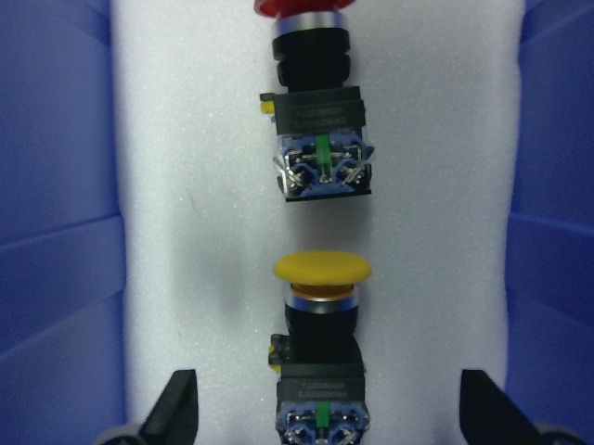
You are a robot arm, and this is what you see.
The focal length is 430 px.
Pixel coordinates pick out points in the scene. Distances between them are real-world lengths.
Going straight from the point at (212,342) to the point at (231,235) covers 5 cm.
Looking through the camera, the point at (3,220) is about 12 cm away.
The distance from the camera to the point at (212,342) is 20 cm.
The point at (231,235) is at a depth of 19 cm.
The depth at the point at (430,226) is 19 cm.
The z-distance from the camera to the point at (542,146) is 16 cm.
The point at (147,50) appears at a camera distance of 18 cm.
